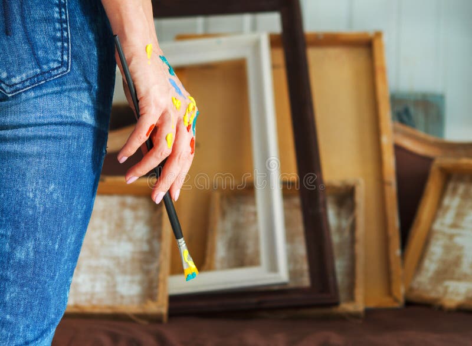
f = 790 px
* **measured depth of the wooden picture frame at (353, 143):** 1.7 metres
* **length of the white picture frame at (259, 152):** 0.5 metres
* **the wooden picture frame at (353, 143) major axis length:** 0.6 metres
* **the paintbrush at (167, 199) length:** 0.3 metres
